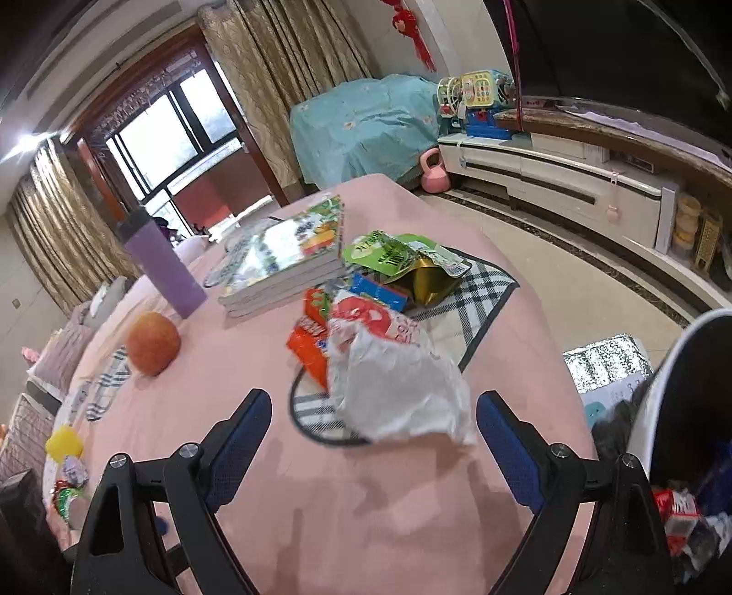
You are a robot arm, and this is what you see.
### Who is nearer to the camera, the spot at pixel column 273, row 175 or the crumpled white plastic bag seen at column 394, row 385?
the crumpled white plastic bag seen at column 394, row 385

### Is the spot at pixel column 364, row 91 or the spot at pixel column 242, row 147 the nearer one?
the spot at pixel column 364, row 91

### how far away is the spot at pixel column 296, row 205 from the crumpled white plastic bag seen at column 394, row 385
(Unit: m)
0.49 m

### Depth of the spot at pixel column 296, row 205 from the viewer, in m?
0.51 m

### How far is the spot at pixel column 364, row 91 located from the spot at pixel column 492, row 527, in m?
1.97 m

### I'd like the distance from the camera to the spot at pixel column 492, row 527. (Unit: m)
0.09 m

